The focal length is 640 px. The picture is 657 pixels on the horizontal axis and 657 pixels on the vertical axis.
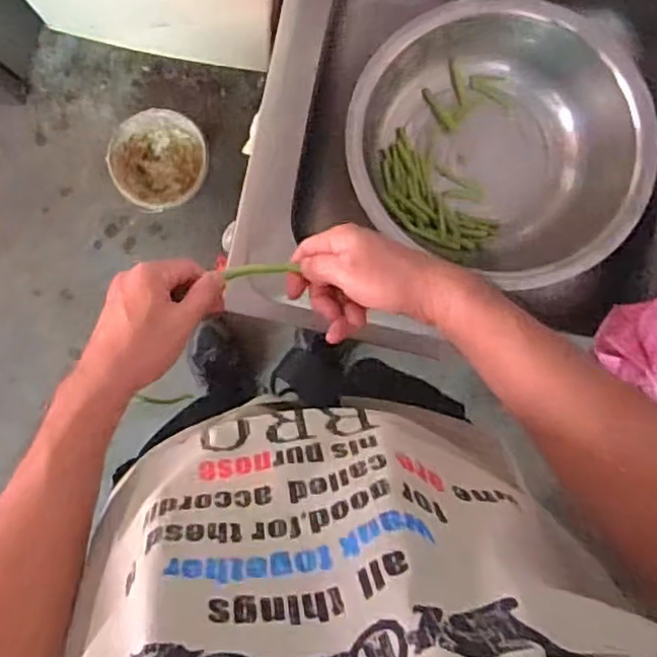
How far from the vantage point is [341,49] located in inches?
32.34

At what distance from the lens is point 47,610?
40.8cm

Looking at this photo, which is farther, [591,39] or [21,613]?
[591,39]

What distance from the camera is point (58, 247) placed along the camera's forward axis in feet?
4.807

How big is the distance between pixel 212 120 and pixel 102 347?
3.687 feet

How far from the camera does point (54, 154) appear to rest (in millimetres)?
1414

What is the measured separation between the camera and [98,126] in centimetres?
139.8

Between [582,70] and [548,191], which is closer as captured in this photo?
[582,70]

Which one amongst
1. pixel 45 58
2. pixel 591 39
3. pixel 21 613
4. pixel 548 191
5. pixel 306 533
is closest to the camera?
pixel 306 533

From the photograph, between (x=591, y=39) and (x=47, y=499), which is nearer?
(x=47, y=499)

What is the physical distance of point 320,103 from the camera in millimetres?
845

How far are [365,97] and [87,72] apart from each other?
97.1 cm

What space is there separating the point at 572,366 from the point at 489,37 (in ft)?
2.022

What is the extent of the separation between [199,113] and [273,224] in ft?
3.059

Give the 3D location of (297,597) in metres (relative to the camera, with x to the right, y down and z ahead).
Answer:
(-0.018, 0.113, 0.312)

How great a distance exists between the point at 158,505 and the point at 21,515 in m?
0.106

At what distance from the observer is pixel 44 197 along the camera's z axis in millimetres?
1434

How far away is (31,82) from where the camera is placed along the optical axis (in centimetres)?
138.4

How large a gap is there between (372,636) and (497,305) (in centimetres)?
24.7

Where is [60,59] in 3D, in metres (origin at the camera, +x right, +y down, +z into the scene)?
(-0.661, -0.665, 1.396)

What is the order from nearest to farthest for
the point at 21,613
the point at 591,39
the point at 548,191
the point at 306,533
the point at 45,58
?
the point at 306,533
the point at 21,613
the point at 591,39
the point at 548,191
the point at 45,58

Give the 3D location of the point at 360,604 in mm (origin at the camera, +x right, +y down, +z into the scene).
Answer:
(8, 107, 295)

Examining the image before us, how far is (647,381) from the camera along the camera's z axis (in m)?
0.689
